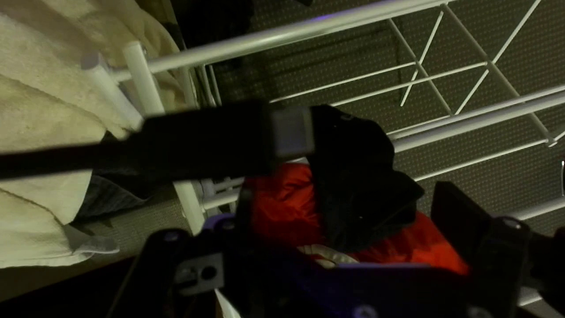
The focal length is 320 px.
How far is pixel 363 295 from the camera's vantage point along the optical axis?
2.96 inches

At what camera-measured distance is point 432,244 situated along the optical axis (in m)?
0.340

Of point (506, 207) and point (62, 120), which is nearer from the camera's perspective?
point (62, 120)

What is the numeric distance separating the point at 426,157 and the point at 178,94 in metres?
1.140

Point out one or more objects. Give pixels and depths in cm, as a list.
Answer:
- rack (265, 39): 24.1 cm
- black sock (353, 172): 28.4 cm

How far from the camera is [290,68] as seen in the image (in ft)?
4.121

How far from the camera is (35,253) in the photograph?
1.666ft

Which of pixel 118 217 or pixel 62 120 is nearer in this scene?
pixel 62 120

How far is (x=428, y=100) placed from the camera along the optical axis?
1.345 m

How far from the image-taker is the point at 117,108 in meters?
0.254

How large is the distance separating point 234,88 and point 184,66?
102.6 cm

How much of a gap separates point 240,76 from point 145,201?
2.391 ft

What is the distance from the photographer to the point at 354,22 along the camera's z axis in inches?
9.89

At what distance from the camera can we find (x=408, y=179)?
30.4 cm

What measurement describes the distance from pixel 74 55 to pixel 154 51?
184mm

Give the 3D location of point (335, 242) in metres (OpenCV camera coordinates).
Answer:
(0.048, 0.078, 0.303)

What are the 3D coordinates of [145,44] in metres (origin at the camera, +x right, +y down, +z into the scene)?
(-0.249, -0.208, 0.585)

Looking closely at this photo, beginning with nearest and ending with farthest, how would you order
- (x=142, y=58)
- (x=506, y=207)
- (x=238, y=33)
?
(x=142, y=58)
(x=238, y=33)
(x=506, y=207)
